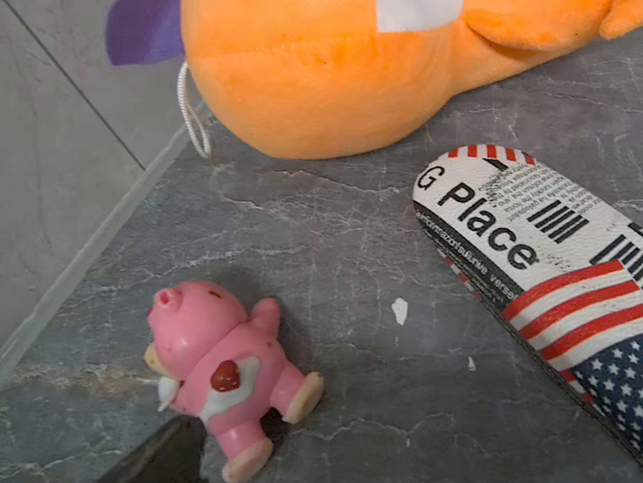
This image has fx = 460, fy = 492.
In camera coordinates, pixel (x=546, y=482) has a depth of 14 centimetres.
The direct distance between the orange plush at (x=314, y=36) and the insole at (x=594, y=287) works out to 12 centimetres.
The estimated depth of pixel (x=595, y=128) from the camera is 19 centimetres.
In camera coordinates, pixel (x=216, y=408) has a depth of 16 centimetres.
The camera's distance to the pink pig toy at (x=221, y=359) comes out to 16 centimetres.
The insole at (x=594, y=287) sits 13 centimetres from the camera.
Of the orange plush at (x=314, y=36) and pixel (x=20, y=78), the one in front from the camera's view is the orange plush at (x=314, y=36).
